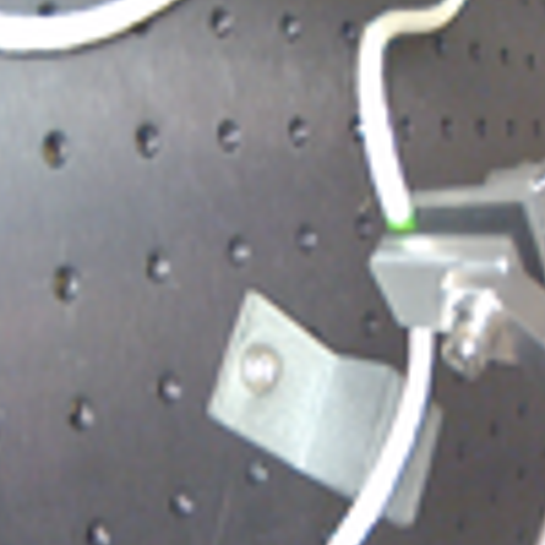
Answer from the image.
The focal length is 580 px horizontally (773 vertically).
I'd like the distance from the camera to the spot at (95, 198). 14 centimetres
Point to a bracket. (318, 400)
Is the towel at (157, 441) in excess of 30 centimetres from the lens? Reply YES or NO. Not in view
